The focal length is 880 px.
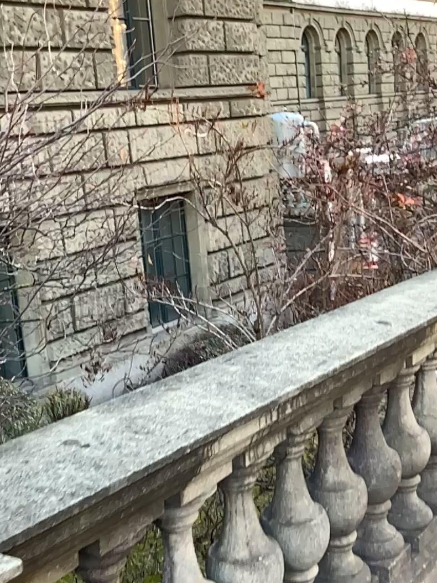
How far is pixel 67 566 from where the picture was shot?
5.27ft

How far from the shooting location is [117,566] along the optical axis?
186 cm

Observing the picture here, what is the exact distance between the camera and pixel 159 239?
4563 millimetres

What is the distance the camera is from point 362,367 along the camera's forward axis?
2.47 m

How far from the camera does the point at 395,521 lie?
2901mm

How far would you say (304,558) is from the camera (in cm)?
246

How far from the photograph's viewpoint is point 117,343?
2.67 meters

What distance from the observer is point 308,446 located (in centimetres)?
242

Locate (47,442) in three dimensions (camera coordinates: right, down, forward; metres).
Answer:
(-0.34, 0.30, 1.73)

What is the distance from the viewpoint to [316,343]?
2401mm

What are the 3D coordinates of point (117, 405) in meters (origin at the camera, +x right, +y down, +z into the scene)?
(-0.22, 0.25, 1.95)
